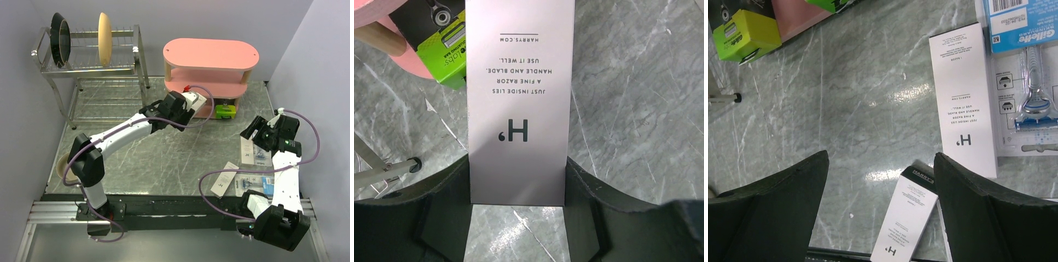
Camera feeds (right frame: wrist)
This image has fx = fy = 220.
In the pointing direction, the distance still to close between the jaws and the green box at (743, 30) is 24.0cm.
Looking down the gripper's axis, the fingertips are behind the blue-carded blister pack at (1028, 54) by 11.7cm.
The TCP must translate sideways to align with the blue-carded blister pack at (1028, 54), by 14.8cm right.
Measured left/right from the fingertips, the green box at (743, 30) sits 21.5cm left.
